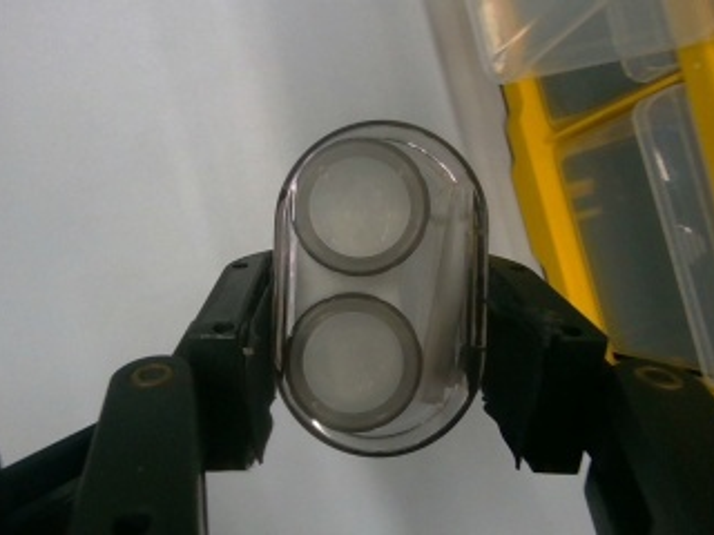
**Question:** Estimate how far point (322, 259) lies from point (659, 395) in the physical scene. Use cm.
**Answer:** 5.0cm

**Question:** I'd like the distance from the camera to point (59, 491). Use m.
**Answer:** 0.061m

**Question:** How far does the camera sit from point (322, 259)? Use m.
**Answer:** 0.078m

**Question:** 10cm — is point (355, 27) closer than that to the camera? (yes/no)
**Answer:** no

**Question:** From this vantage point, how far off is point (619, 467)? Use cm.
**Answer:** 6.5cm

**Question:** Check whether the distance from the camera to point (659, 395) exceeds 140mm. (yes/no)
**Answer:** no

